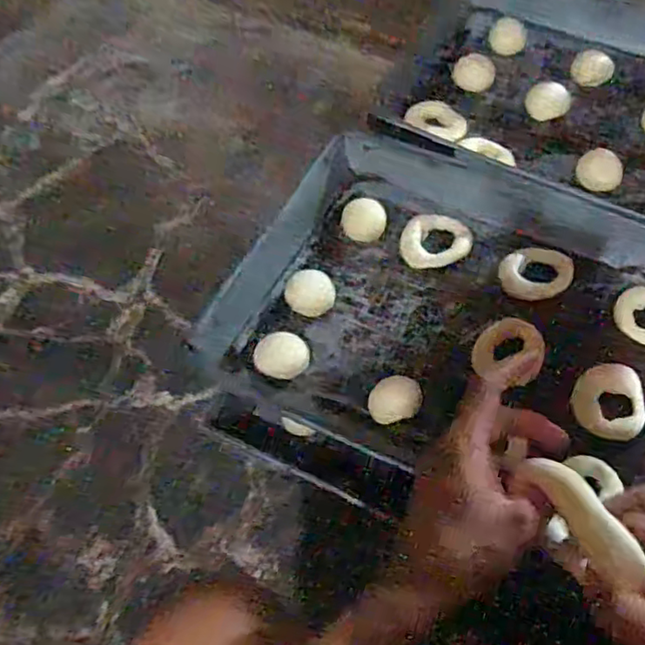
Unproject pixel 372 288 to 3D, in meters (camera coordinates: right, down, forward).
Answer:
(0.067, -0.039, 0.787)

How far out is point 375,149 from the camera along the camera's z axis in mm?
866

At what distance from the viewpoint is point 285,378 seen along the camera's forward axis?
0.726m

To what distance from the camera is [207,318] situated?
0.732m

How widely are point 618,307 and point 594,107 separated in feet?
1.113

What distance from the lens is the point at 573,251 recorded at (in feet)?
2.387

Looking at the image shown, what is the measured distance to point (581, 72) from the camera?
0.901 m

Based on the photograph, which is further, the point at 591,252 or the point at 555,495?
the point at 591,252

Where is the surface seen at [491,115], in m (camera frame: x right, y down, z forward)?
(0.244, -0.291, 0.901)

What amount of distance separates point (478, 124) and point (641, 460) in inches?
20.72

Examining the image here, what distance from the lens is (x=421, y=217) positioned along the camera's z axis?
810mm

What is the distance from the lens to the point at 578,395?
62.9 cm

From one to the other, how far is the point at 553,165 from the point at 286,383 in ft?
1.510

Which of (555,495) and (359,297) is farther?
(359,297)

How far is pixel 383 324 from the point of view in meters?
0.763

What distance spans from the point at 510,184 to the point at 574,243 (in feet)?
0.412

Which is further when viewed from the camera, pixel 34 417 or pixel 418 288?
pixel 418 288

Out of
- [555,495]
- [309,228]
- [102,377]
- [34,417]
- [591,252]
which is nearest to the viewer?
[555,495]

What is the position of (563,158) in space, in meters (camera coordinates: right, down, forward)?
(0.330, -0.223, 0.837)

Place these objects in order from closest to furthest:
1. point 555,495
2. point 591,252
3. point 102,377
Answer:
1. point 555,495
2. point 102,377
3. point 591,252

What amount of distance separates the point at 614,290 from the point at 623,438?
0.185 meters

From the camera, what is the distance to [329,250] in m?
0.820

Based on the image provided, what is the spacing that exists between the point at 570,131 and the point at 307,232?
390 millimetres
